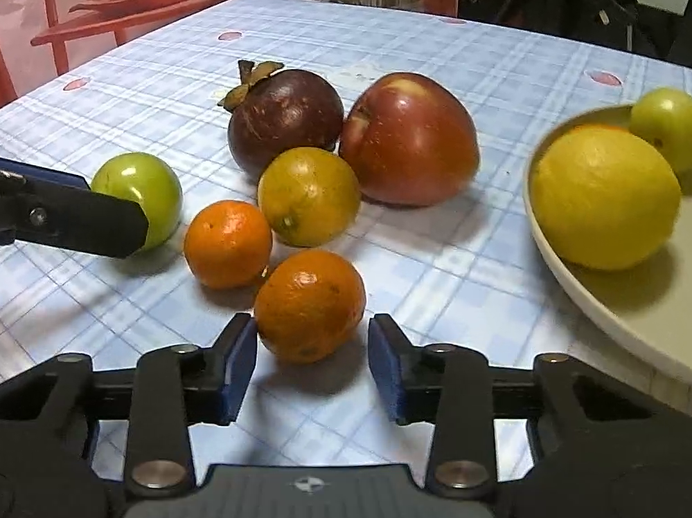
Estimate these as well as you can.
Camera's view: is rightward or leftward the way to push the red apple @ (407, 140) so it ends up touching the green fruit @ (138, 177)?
leftward
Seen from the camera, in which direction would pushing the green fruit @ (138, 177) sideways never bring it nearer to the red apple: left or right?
left
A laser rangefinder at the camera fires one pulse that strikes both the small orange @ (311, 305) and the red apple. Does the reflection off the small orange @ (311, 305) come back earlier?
yes
